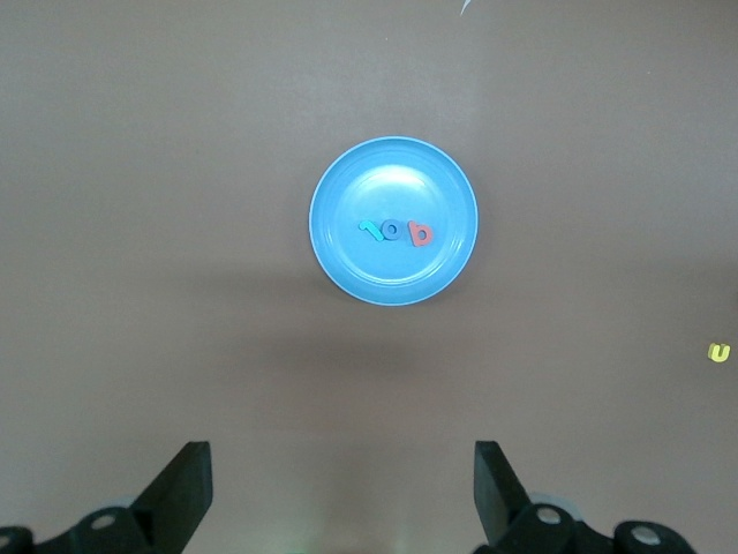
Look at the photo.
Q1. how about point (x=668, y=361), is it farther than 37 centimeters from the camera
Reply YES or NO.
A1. YES

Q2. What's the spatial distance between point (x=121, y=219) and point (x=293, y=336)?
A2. Approximately 24.9 centimeters.

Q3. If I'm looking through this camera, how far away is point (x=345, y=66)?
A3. Close to 50.6 centimeters.

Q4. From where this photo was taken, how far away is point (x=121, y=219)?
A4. About 53.1 centimeters from the camera.

